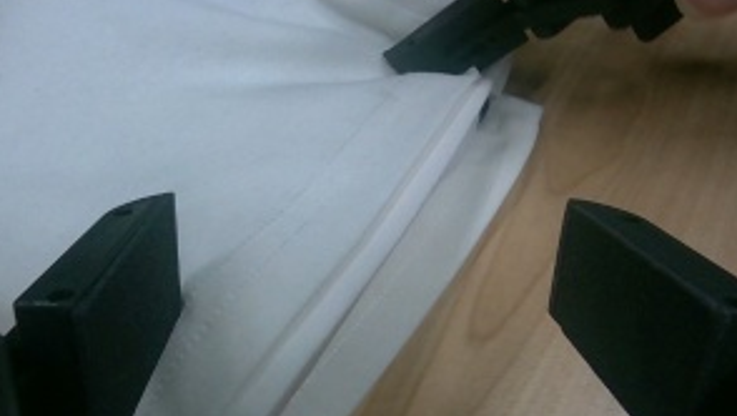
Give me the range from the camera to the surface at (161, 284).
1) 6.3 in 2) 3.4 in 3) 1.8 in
2
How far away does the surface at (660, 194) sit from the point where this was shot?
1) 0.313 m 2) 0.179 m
2
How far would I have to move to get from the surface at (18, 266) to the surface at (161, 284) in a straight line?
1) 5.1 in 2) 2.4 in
2
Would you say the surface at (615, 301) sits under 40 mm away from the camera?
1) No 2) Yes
1
